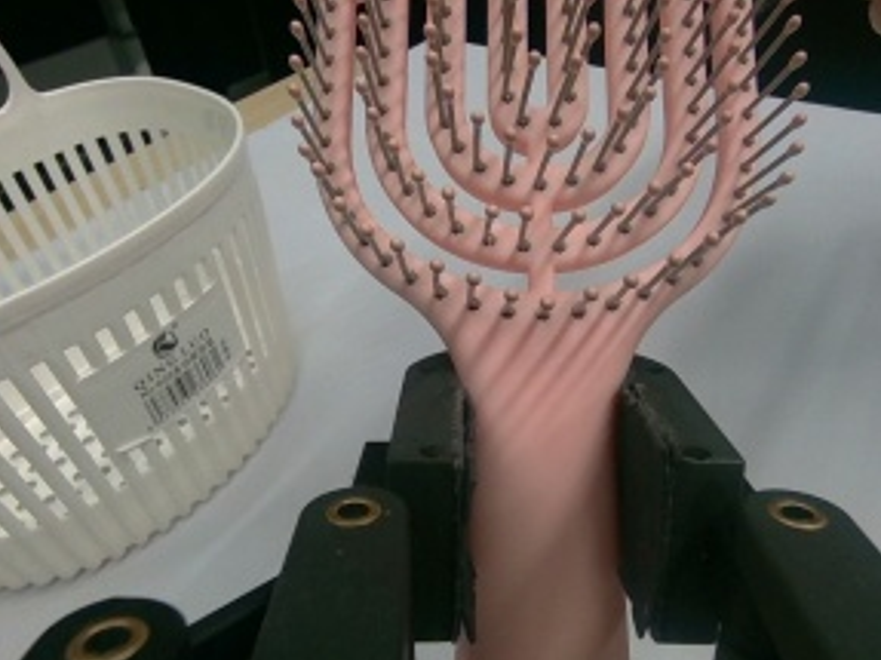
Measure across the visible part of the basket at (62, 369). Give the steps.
Real size ≈ 16.7 cm
Edges: (59, 90), (59, 575)
Size in pixels = 575 - 90 = 485 px
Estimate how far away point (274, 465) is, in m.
0.240
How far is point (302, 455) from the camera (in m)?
0.243
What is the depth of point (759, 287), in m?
0.303
